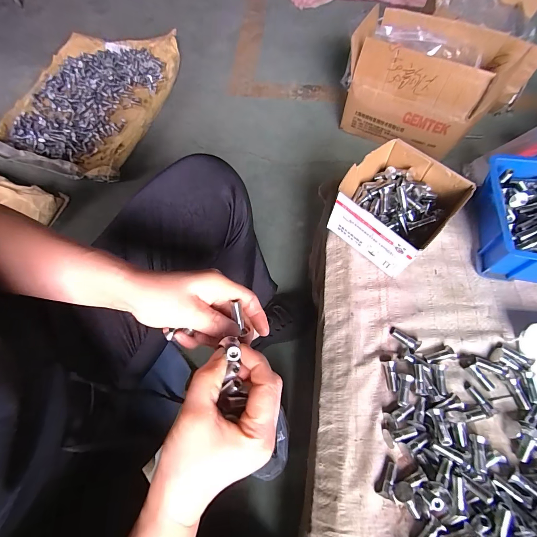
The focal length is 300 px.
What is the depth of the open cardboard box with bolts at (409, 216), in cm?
43.7
